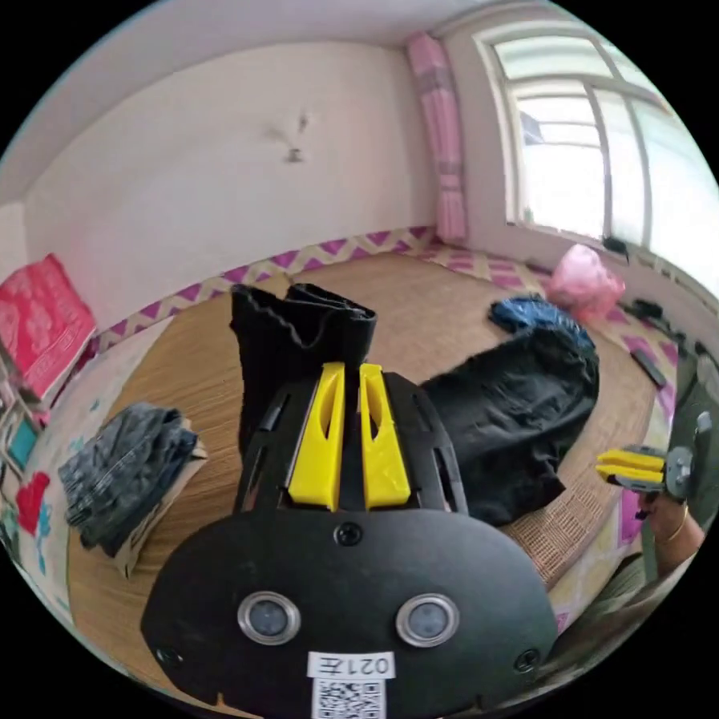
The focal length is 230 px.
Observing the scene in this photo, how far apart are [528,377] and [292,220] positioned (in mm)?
2223

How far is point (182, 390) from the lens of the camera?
2.503 feet

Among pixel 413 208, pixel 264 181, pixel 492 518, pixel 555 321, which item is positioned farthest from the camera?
pixel 413 208

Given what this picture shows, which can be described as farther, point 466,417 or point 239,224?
point 239,224

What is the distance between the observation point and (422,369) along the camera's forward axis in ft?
2.272

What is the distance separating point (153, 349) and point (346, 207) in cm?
213.5

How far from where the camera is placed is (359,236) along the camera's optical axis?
7.196ft

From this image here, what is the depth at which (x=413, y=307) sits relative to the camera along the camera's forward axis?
1.078 meters

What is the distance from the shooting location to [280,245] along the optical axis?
1.963m

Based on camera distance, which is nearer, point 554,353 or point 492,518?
point 492,518

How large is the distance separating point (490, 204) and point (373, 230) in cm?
124.6

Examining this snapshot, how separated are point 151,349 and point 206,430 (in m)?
1.257

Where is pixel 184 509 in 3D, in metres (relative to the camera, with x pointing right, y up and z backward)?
(-0.421, -0.362, -0.371)

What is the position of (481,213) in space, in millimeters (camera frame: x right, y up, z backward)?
(1234, 1467, -1810)

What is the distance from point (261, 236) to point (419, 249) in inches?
65.49

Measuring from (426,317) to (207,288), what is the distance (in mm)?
2068

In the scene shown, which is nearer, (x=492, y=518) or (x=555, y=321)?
(x=492, y=518)

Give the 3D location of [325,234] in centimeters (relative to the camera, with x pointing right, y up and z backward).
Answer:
(-33.5, 125.8, -206.1)

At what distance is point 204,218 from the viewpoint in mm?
1539

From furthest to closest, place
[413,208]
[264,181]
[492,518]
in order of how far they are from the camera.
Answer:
[413,208], [264,181], [492,518]

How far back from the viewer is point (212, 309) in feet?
5.229

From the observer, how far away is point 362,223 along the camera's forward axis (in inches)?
83.74

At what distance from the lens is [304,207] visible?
1.846 meters
